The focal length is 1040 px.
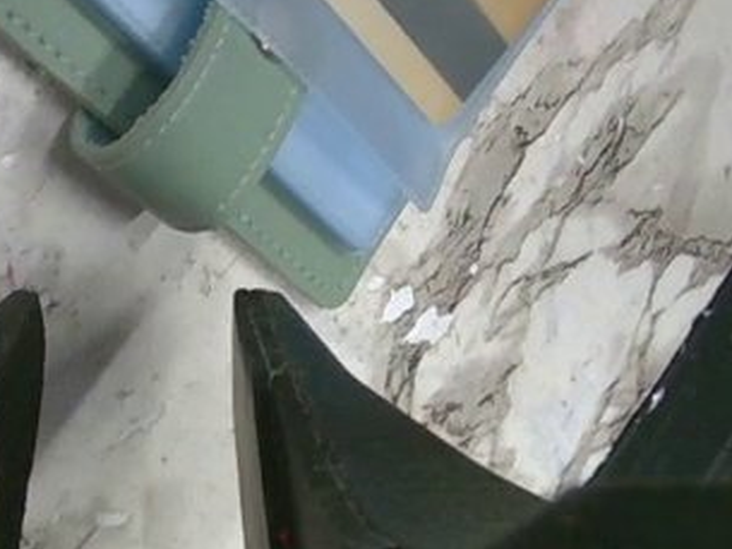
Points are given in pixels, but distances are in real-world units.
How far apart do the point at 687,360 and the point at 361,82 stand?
14.7cm

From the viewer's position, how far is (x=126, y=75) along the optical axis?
0.145 m

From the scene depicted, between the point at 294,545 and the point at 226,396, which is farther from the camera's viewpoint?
the point at 226,396

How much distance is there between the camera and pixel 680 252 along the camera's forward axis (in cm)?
26.4

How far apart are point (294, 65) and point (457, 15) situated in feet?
0.109

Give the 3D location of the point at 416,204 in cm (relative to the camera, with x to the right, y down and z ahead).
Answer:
(0.8, -1.2, 18.5)

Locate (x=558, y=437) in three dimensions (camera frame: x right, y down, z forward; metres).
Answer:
(0.041, 0.036, 0.248)

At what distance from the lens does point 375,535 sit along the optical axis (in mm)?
65

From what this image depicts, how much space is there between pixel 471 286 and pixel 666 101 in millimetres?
69

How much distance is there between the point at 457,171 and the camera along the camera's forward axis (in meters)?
0.204

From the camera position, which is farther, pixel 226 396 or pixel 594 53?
pixel 594 53

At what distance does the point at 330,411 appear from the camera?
0.325 feet

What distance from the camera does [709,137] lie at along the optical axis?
0.260 m

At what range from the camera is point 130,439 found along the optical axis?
0.168m

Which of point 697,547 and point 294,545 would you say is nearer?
point 697,547

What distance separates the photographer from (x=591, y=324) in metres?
0.246

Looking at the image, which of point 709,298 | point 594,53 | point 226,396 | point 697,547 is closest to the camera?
point 697,547

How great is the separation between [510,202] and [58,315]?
0.329ft

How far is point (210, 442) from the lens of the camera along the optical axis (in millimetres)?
179

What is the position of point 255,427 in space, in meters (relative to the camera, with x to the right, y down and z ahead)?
(-0.013, 0.018, 0.122)

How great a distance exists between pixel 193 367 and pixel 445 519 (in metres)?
0.104

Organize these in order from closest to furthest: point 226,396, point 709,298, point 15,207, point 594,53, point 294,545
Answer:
1. point 294,545
2. point 15,207
3. point 226,396
4. point 594,53
5. point 709,298
